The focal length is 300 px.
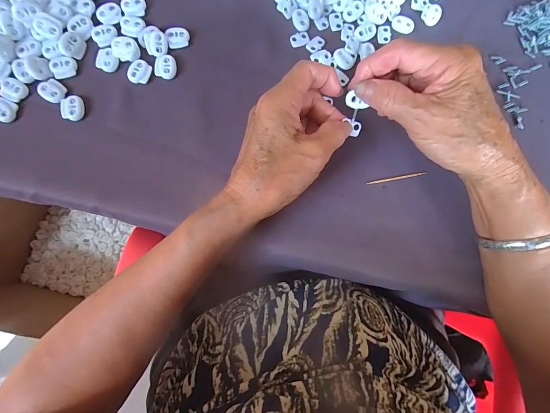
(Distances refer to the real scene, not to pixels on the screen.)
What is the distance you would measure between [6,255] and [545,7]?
0.962 metres

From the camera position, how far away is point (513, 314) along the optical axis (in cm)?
24.7

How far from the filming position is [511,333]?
256 mm

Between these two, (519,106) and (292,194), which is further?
(519,106)

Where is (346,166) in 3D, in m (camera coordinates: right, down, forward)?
(0.068, -0.038, 0.282)

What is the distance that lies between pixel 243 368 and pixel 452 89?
0.263 m

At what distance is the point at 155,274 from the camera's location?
8.26 inches

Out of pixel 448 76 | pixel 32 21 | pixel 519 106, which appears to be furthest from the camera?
pixel 519 106

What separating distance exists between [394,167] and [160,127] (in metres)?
0.224

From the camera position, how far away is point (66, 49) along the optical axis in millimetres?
268

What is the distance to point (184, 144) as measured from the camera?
0.274 metres

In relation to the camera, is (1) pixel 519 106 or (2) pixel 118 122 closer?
(2) pixel 118 122

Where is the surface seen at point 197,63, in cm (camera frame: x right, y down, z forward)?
(-7.4, -13.5, 28.1)

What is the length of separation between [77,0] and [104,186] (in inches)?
6.91

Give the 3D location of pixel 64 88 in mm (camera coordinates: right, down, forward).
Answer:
(-191, -107, 269)

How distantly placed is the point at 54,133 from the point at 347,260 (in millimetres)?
287

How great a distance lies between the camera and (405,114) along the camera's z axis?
0.216 m

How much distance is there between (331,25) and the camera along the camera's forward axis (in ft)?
0.977

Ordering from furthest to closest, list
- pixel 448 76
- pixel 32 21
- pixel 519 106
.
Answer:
pixel 519 106, pixel 32 21, pixel 448 76

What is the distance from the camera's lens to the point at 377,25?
0.298 metres

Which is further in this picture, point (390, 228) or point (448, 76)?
point (390, 228)

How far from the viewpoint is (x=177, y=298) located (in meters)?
0.218

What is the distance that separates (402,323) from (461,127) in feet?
0.625
